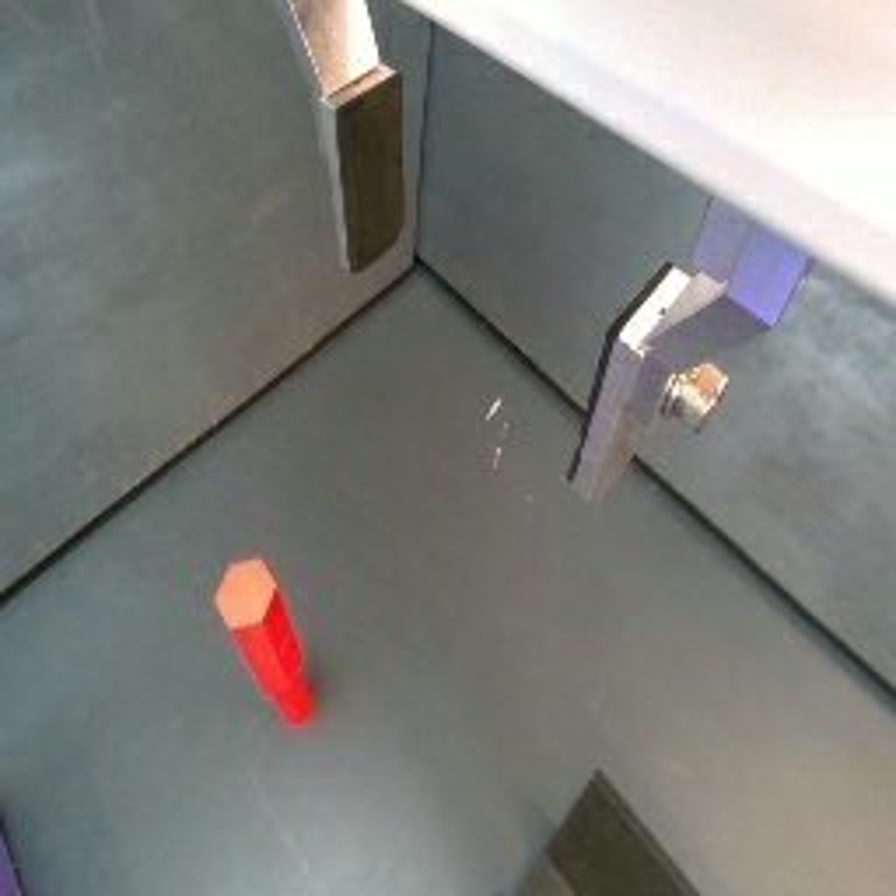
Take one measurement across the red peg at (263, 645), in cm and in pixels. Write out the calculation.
True span ≈ 1.9 cm
Opposite edges: (248, 653), (291, 631)
Span in the image = √((291 − 248)² + (653 − 631)²) = 48 px
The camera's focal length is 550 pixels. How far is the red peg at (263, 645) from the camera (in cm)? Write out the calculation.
Depth = focal length × true span ÷ span in the image = 550 × 1.9 ÷ 48 = 21.8 cm
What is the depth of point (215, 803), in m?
0.260
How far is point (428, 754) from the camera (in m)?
0.272
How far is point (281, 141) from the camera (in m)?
0.374
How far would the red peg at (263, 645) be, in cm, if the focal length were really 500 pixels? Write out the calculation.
Depth = focal length × true span ÷ span in the image = 500 × 1.9 ÷ 48 = 19.8 cm
